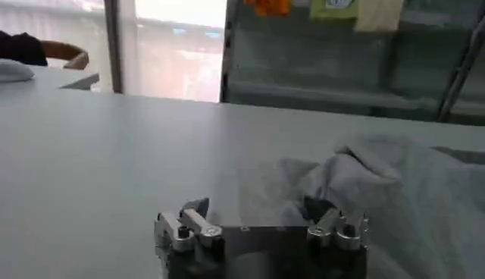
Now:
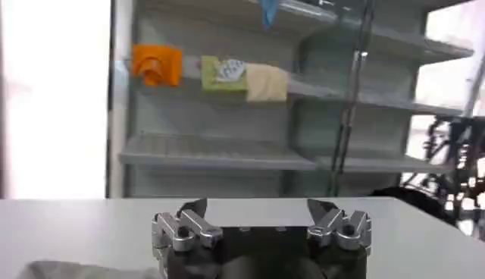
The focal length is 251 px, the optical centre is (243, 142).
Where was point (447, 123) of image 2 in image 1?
out of view
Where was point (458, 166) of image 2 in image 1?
out of view
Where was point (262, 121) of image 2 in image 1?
[355, 57]
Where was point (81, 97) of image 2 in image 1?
[180, 32]
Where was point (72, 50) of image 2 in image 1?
out of view
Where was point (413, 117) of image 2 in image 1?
out of view
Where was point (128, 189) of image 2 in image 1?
hidden
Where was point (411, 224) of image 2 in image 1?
out of view
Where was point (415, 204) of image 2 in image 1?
out of view
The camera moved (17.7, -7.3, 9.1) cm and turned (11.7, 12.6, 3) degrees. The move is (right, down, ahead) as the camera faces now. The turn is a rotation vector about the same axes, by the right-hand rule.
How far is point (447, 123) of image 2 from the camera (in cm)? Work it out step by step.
Same point in image 1: out of view, so can't triangulate
Depth by eye ≈ 183.4 cm
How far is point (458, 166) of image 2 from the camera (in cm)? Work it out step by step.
Same point in image 1: out of view, so can't triangulate
Depth by eye ≈ 173.6 cm
